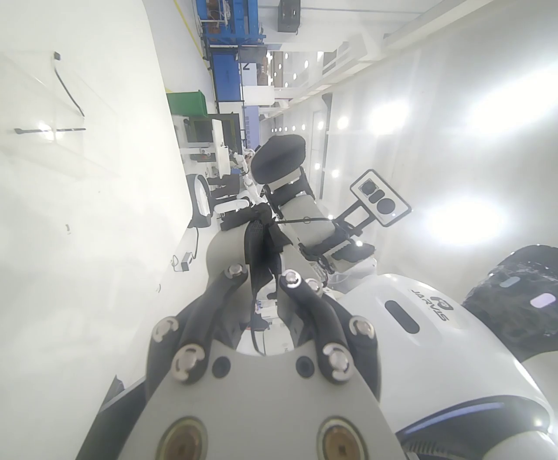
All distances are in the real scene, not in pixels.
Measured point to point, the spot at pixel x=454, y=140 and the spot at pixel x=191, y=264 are 520.5 cm apart.
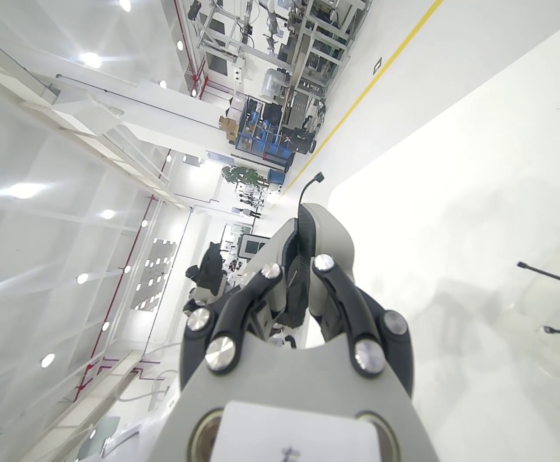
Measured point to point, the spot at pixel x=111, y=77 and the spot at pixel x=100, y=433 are 783.9 cm apart.
